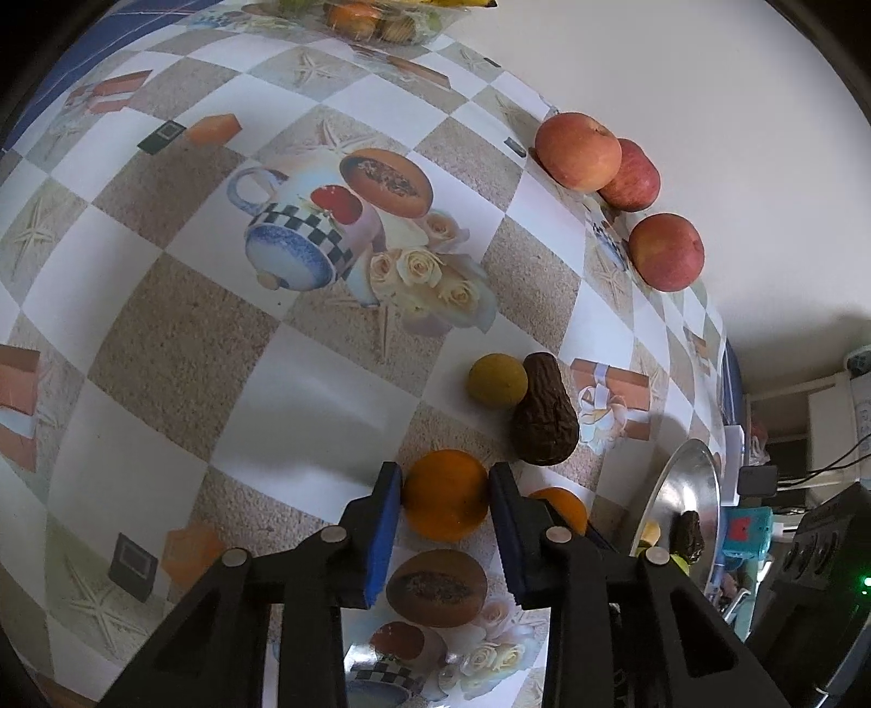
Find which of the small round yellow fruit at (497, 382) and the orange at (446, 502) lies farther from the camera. The small round yellow fruit sits farther back.
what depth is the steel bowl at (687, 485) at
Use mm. 247 millimeters.
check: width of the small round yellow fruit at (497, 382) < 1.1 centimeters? No
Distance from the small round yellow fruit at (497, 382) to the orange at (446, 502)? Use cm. Roughly 5.5 centimeters in a straight line.
